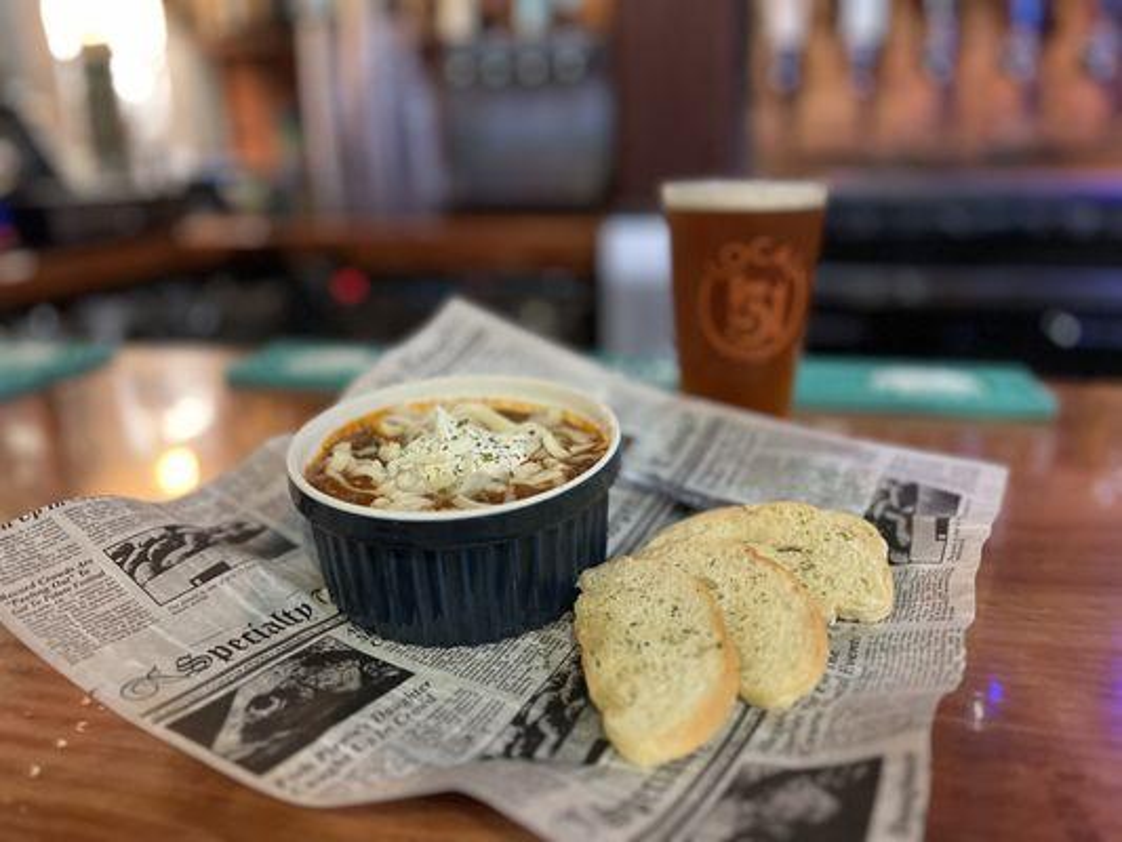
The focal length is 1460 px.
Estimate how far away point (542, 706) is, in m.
0.555
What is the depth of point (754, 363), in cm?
79.5
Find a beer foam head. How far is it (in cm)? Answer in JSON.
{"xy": [744, 194], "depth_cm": 77.1}
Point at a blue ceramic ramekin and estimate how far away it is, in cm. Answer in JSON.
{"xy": [457, 546], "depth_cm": 58.3}
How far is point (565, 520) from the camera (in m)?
0.605
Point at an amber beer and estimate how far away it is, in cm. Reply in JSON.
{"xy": [744, 285], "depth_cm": 77.8}
